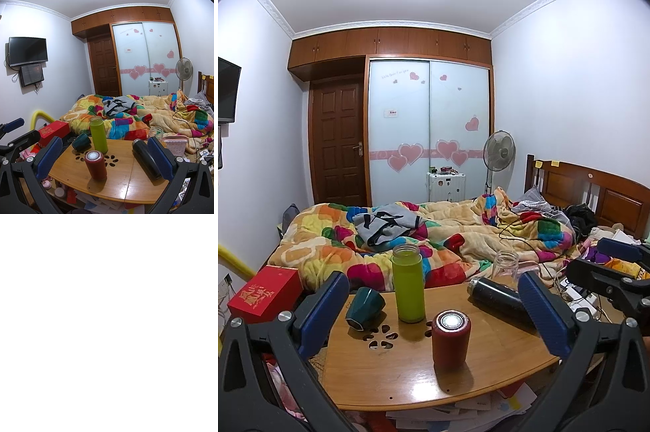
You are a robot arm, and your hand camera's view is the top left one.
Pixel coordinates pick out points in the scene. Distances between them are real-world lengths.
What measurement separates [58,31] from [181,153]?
270.9 centimetres

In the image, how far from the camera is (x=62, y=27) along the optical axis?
5.472ft

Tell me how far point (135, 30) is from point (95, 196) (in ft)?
8.64

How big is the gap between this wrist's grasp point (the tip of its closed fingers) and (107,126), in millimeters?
648

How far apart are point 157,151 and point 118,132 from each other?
25.69 inches

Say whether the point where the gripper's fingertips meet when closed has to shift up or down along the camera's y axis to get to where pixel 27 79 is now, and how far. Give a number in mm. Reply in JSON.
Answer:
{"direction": "up", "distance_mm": 431}

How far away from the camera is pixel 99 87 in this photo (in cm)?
319.0

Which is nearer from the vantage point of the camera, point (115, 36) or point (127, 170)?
point (127, 170)

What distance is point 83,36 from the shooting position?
242.7cm

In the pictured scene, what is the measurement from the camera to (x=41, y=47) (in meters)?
1.18

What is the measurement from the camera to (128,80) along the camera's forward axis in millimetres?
2279

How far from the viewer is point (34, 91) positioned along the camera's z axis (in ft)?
4.12

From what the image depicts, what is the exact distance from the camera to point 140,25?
166.2 centimetres

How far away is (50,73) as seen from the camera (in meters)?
1.57

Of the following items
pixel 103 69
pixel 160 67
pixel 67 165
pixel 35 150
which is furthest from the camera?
pixel 103 69

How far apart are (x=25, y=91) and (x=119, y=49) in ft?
6.75

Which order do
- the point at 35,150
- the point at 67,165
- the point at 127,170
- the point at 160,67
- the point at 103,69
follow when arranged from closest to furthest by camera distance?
the point at 127,170
the point at 67,165
the point at 35,150
the point at 160,67
the point at 103,69

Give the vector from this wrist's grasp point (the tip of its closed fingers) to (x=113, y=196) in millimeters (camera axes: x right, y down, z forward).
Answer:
(27, 258, 113)

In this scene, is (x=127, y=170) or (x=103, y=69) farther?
(x=103, y=69)

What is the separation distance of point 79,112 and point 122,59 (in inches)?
69.10

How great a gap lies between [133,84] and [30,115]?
2157mm

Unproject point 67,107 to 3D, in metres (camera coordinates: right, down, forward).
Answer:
(-0.842, -0.001, 2.062)

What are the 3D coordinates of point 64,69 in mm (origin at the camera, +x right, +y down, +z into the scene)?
(-901, -812, 1958)

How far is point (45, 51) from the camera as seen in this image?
129.0 centimetres

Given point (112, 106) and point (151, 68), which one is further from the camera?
point (151, 68)

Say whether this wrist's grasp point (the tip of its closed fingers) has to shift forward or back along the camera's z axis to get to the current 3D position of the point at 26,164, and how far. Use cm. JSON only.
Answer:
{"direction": "back", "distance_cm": 7.2}

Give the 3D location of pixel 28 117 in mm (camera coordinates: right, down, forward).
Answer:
(-1119, 146, 1145)
